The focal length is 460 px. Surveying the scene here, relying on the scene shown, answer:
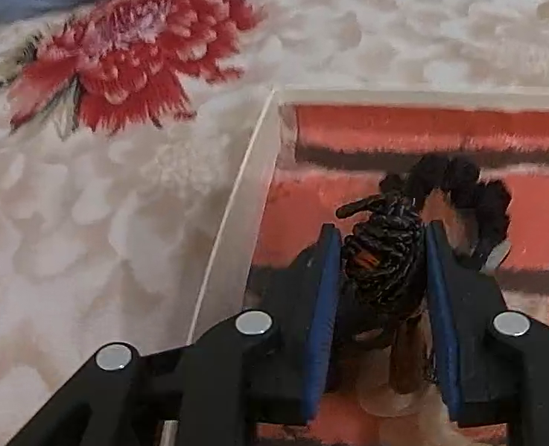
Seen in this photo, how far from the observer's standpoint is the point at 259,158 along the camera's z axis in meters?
0.222

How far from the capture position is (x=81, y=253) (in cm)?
22.7

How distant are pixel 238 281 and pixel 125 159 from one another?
127mm

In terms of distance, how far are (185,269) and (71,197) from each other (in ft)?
0.318

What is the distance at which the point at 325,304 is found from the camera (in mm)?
91

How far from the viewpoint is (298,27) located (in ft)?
1.185

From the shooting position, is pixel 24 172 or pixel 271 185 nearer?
pixel 271 185

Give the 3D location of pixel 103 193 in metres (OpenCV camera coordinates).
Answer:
(-0.100, -0.013, 0.257)

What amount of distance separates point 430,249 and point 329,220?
115mm

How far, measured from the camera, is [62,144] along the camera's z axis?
295 mm

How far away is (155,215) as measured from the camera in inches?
9.40

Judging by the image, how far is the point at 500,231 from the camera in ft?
0.594

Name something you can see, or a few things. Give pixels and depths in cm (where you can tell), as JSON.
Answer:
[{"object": "tray", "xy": [232, 239], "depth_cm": 19.0}, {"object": "floral bedspread", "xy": [8, 261], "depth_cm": 23.1}, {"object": "bunched dark beaded string", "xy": [384, 257]}]

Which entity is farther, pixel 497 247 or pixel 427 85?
pixel 427 85

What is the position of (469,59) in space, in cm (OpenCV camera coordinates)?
(13.8, -11.6, 29.3)

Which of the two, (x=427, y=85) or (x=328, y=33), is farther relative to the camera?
(x=328, y=33)

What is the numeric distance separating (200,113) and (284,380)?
0.250m

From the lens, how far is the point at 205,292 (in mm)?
165
